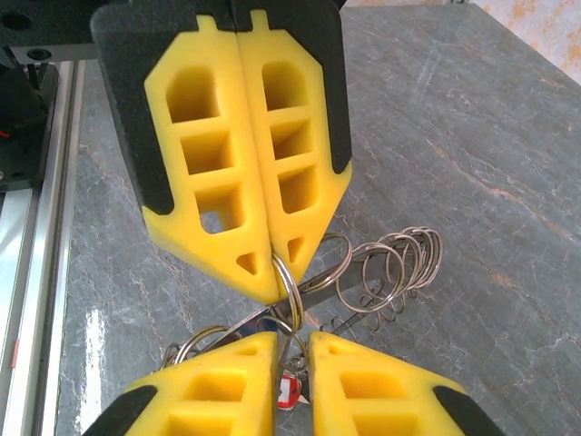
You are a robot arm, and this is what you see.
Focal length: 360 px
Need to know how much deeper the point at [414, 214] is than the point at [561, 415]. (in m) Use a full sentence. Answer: The front-to-back separation from the point at [561, 415] back to the point at [414, 214] is 0.101 m.
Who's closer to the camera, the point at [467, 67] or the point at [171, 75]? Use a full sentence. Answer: Weighing the point at [467, 67] against the point at [171, 75] for camera distance, the nearer is the point at [171, 75].
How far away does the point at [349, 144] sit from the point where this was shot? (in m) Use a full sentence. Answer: Along the camera's viewing axis, the point at [349, 144] is 0.089 m out.
